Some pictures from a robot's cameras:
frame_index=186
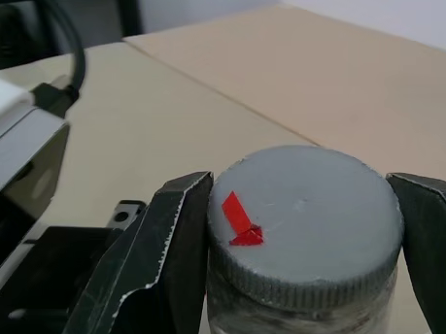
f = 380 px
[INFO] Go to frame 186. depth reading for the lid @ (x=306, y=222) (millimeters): 83
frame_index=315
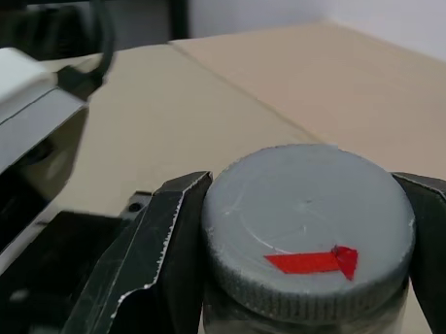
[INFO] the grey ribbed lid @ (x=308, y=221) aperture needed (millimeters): 42
